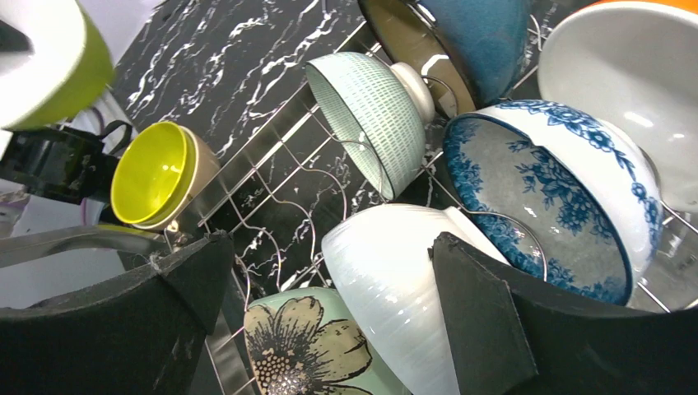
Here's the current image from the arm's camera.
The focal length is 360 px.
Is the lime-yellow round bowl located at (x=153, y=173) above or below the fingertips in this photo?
above
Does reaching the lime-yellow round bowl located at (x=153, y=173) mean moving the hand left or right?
left
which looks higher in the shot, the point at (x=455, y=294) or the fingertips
the fingertips
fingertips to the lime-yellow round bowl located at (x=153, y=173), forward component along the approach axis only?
0.214 metres
